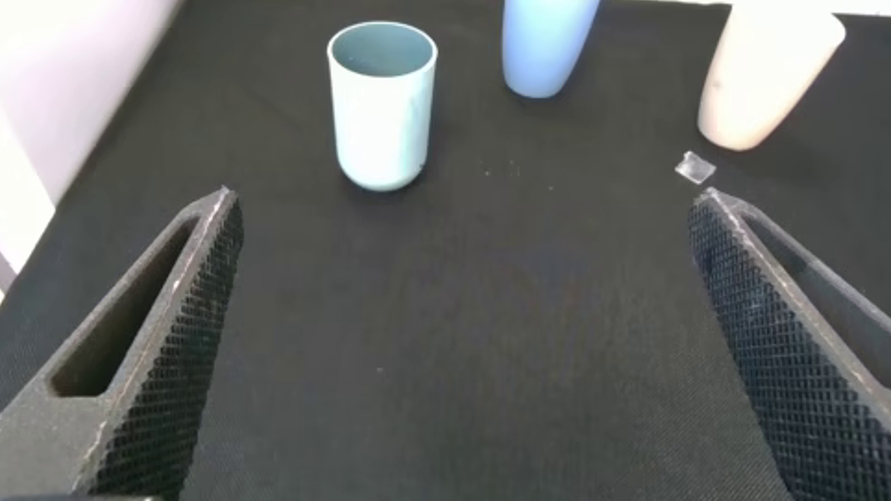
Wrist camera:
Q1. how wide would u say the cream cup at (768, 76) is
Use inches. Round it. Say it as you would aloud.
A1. Three inches.

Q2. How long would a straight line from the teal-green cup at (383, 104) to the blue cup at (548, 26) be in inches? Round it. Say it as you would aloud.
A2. Seven inches.

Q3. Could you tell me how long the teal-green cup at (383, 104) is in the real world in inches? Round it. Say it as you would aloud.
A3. Five inches.

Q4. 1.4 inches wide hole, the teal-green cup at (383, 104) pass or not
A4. No.

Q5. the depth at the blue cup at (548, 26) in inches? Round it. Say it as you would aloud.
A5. Eighteen inches.

